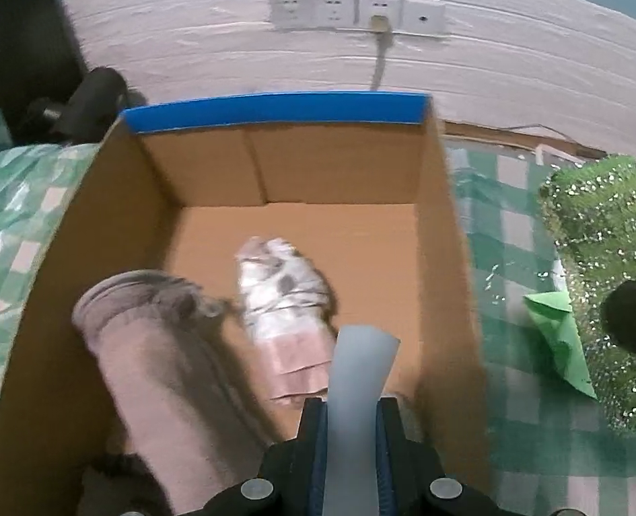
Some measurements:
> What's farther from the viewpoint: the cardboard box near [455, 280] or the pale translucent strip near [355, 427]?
the cardboard box
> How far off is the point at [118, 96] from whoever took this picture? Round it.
83 centimeters
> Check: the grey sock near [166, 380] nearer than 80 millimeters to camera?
nope
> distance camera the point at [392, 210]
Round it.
33 centimeters
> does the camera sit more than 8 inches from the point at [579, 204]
nope
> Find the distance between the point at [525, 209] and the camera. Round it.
32 centimeters
